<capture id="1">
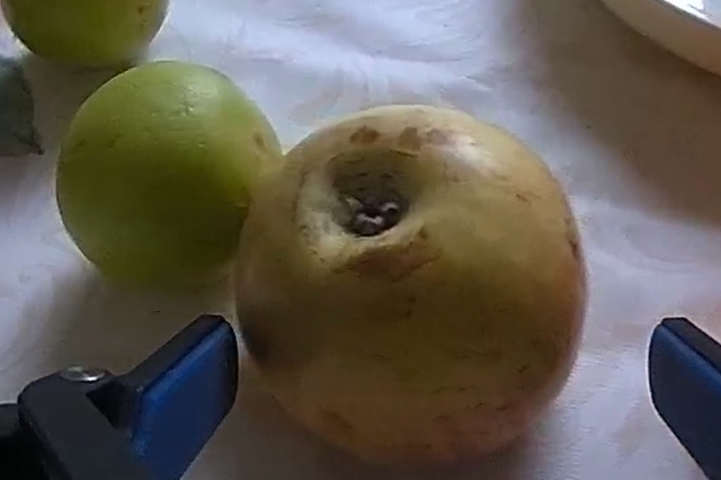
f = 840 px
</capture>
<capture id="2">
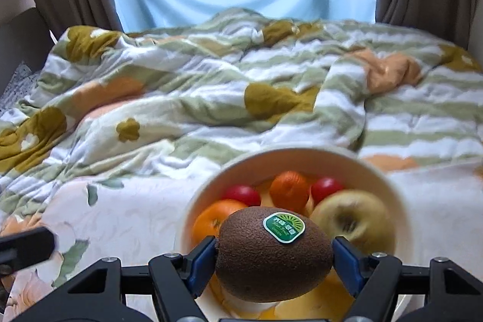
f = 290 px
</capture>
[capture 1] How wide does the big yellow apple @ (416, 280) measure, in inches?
2.6 inches
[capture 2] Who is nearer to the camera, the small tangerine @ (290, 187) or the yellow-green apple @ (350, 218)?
the yellow-green apple
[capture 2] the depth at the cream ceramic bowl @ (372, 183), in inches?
9.8 inches
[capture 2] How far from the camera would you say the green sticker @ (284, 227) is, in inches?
4.8 inches
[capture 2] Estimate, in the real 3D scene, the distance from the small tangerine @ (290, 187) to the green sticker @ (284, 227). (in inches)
4.8 inches
